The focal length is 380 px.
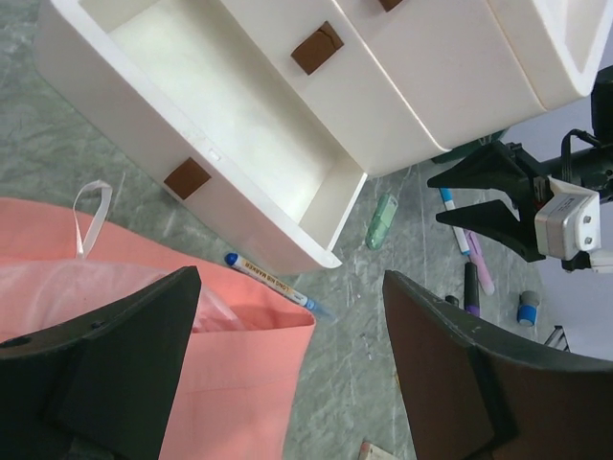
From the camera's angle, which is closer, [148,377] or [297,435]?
[148,377]

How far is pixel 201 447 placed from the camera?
0.25m

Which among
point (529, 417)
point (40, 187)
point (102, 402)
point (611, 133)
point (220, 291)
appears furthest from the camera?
point (611, 133)

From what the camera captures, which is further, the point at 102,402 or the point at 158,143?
the point at 158,143

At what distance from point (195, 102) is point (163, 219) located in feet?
0.37

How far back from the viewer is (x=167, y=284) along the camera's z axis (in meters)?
0.12

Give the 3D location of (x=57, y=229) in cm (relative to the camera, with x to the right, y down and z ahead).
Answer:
(-15.9, -0.2, 23.9)

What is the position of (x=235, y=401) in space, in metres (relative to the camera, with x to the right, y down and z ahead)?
(-0.050, 0.120, 0.266)

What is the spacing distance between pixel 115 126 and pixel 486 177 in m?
0.34

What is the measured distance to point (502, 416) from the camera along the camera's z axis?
61 mm

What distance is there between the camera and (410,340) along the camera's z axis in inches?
4.46

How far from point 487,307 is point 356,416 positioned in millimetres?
352

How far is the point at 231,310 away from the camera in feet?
0.98

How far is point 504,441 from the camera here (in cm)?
6.4

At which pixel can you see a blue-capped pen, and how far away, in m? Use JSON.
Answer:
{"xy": [273, 285], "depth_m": 0.346}

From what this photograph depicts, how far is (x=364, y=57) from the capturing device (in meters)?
0.27

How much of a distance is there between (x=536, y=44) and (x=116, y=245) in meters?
0.30

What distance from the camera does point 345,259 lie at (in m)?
0.43
